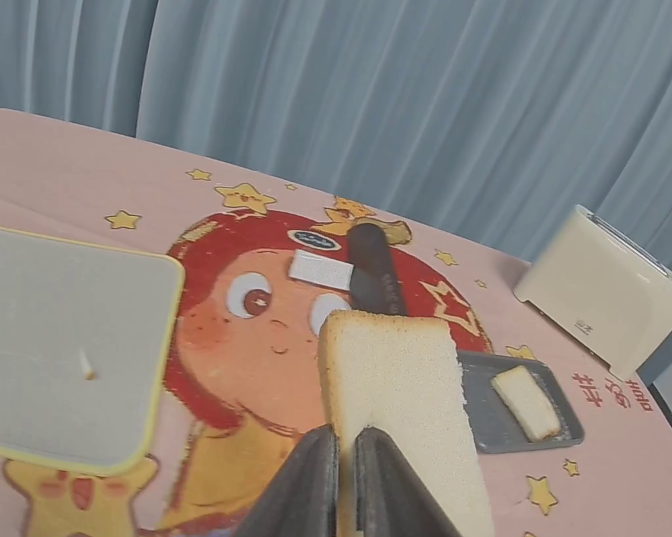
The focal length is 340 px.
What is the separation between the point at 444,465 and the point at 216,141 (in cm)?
107.4

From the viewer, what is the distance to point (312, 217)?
1.556 feet

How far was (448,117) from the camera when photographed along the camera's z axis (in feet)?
3.089

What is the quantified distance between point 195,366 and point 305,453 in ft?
0.612

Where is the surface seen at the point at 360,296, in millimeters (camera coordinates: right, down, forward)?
(23, 27, 324)

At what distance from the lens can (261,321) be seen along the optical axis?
288 mm

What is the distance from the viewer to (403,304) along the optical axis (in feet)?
0.894

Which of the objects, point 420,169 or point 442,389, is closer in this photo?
point 442,389

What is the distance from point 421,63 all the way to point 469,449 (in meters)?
1.005

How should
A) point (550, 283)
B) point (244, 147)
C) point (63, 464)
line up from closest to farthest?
point (63, 464), point (550, 283), point (244, 147)

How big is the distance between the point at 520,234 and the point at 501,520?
1.181 metres

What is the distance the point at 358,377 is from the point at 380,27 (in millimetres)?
982

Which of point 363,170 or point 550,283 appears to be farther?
point 363,170

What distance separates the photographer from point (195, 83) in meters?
0.880

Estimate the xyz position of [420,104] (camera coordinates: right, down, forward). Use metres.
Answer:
(0.243, -0.475, 0.914)

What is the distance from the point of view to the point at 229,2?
0.749m

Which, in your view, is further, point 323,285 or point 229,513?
point 323,285

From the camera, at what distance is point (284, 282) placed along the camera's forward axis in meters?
0.341

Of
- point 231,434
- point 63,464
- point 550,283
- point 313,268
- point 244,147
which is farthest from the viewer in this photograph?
point 244,147

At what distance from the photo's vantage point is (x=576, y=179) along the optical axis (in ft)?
3.454

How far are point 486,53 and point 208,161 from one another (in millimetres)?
849

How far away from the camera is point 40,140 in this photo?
1.285 feet

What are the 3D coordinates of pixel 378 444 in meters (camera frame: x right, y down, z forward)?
(0.010, 0.042, 0.075)
